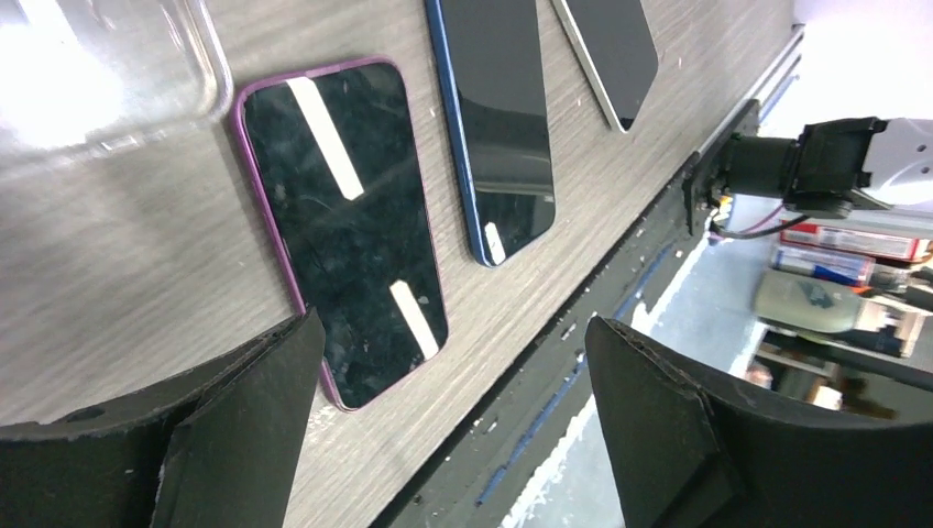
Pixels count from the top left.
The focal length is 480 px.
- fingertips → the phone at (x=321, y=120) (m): 0.091
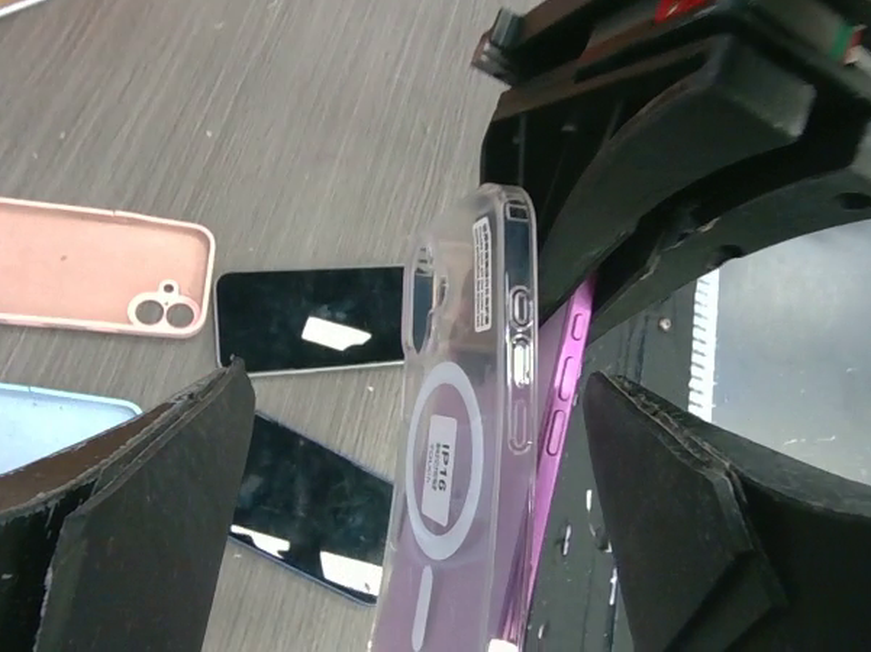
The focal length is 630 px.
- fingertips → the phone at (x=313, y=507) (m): 0.255
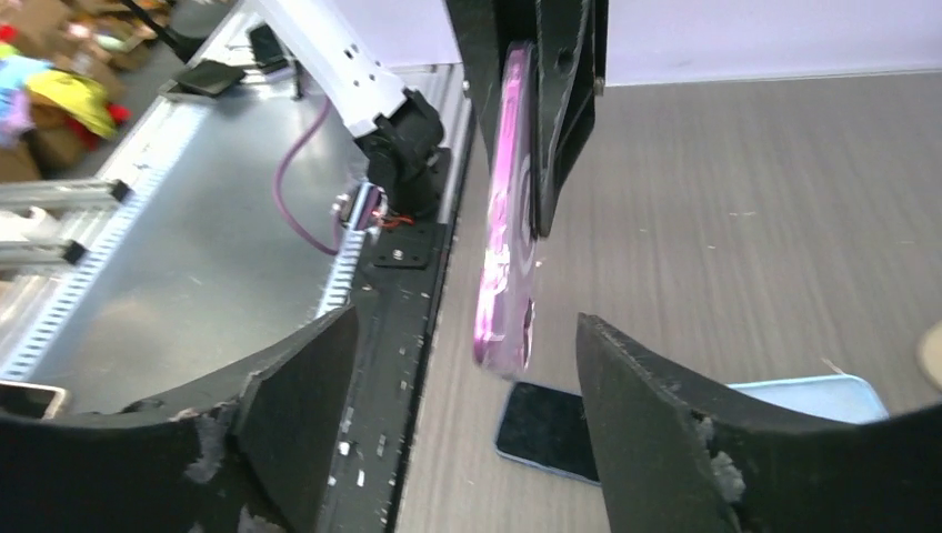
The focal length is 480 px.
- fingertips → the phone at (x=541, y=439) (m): 0.308
